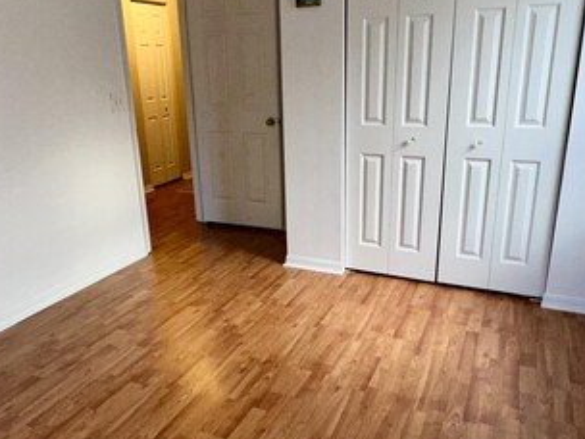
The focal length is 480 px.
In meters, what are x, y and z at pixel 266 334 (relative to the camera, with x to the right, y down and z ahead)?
(-0.14, 0.61, 2.59)

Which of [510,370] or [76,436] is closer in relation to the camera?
[76,436]

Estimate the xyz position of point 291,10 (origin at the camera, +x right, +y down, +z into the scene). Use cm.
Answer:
(-1, -127, 296)

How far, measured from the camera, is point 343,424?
1924 mm

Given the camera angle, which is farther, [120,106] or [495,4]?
[120,106]

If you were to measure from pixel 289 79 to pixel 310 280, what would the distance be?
1.32 metres

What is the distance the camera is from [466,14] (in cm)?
259

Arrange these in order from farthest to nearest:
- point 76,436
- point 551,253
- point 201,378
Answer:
point 551,253
point 201,378
point 76,436

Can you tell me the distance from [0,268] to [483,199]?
9.11 feet

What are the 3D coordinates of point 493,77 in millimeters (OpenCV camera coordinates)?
(1077, -760, 2626)

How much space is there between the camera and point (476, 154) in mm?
2771

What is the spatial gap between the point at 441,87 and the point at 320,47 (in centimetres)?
76

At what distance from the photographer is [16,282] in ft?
9.10

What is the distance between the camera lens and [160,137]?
5.67m

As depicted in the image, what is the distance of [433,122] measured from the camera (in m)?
2.83

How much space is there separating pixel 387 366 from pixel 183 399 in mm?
948

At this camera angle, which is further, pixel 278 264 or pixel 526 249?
pixel 278 264

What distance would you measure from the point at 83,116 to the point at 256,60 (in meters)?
1.44

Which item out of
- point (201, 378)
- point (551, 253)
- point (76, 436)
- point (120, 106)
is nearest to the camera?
point (76, 436)

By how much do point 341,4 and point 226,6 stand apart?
133 centimetres

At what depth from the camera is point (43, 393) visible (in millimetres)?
2153

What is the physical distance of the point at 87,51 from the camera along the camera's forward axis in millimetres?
3053

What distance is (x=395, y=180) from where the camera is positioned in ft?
9.94
